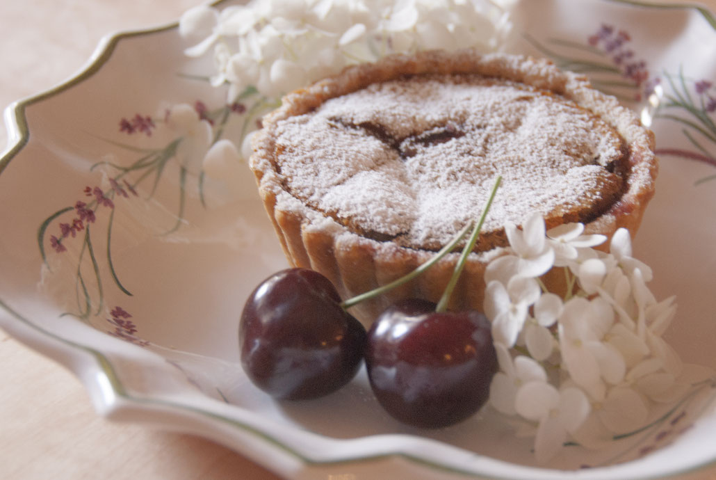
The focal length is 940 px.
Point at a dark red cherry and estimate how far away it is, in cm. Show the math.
Location: (299, 337)
Edge pixels: (269, 277), (327, 392)
Size in pixels = sqrt((327 - 269)**2 + (392 - 277)**2) = 129 px
Real size ~ 2.5 cm
Distance from the camera = focal length * real size / size in pixels = 940 * 2.5 / 129 = 18.2 cm
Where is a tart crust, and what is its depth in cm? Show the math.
Location: (399, 254)
Edge pixels: (270, 216), (651, 142)
Size in pixels = sqrt((651 - 270)**2 + (216 - 142)**2) = 388 px
Real size ~ 8.5 cm
Distance from the camera = focal length * real size / size in pixels = 940 * 8.5 / 388 = 20.6 cm
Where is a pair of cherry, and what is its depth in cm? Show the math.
Location: (391, 350)
Edge pixels: (241, 324), (491, 378)
Size in pixels = sqrt((491 - 241)**2 + (378 - 324)**2) = 256 px
Real size ~ 4.8 cm
Distance from the camera = focal length * real size / size in pixels = 940 * 4.8 / 256 = 17.6 cm
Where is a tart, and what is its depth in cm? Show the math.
Location: (442, 168)
Edge pixels: (261, 190), (651, 139)
Size in pixels = sqrt((651 - 261)**2 + (190 - 139)**2) = 393 px
Real size ~ 8.9 cm
Distance from the camera = focal length * real size / size in pixels = 940 * 8.9 / 393 = 21.3 cm
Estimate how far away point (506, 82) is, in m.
0.239
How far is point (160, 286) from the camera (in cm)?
21.7
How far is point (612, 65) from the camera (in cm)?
26.0
